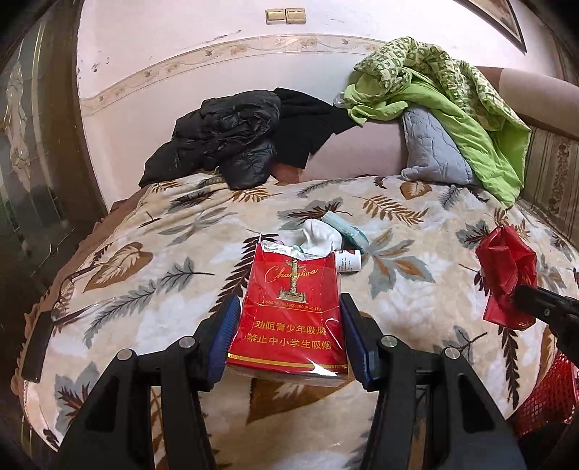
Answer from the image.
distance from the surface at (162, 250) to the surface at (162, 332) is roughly 20.9 cm
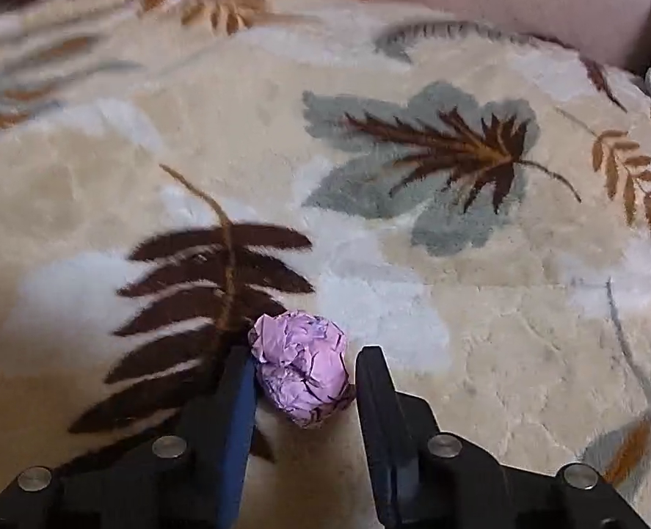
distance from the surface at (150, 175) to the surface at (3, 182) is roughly 5.7 cm
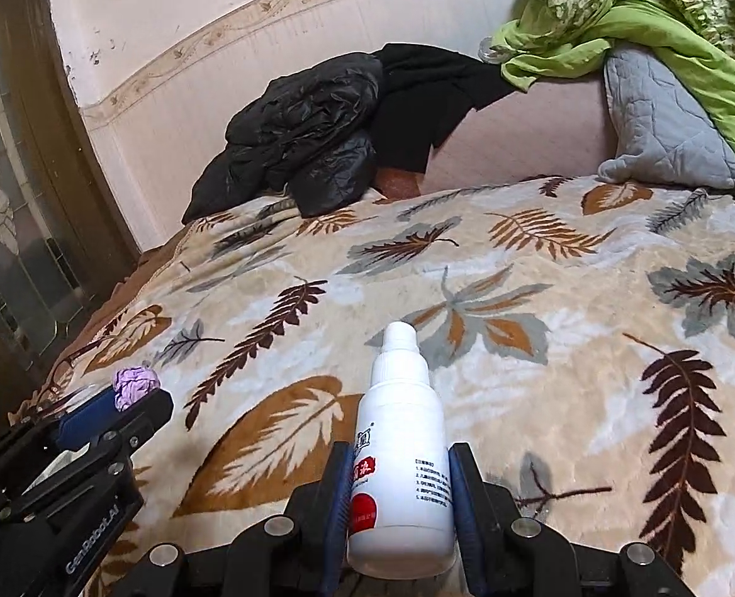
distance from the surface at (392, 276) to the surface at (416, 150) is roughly 37.0 cm
